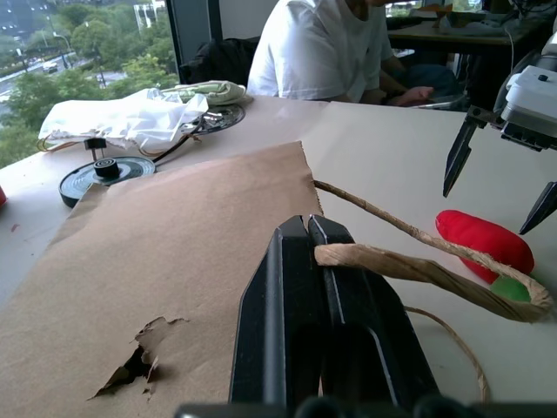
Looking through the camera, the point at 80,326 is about 13 cm away.
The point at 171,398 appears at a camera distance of 9 cm.
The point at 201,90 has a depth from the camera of 71 cm.
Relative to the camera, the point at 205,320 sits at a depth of 11 cm.
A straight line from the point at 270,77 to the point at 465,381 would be 80 cm long.
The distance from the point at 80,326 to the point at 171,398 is 6 cm.
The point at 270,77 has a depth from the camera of 86 cm.
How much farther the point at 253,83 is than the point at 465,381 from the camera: 71 cm.
